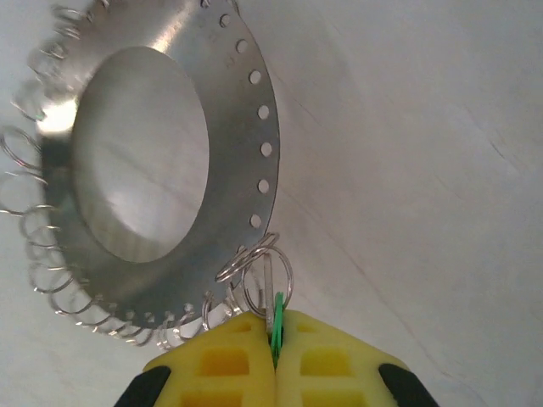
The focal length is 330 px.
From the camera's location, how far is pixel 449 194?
149 millimetres

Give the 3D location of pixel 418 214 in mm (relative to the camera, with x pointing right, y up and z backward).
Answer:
(68, -5, -150)

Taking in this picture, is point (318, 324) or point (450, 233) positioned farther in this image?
point (450, 233)

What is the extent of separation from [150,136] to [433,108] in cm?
13.4

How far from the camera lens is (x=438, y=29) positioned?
5.83 inches

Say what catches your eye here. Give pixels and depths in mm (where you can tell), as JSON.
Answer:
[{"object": "key", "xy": [276, 316], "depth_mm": 80}, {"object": "small split ring", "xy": [288, 273]}]

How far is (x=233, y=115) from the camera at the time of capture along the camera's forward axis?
6.21 inches

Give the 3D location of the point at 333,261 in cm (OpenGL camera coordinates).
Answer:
(3.1, -2.7, -15.5)

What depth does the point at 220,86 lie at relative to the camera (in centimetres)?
15.9

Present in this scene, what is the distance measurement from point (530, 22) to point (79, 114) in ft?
0.70

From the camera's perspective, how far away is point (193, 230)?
0.16 metres

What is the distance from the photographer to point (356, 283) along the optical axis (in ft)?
0.51

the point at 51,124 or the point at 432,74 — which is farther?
the point at 51,124

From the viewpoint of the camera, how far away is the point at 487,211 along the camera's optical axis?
0.482 ft

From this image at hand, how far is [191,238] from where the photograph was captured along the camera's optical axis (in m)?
0.16

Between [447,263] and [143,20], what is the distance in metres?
0.18

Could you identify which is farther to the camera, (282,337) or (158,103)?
(158,103)

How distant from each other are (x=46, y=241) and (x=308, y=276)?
13.6 centimetres
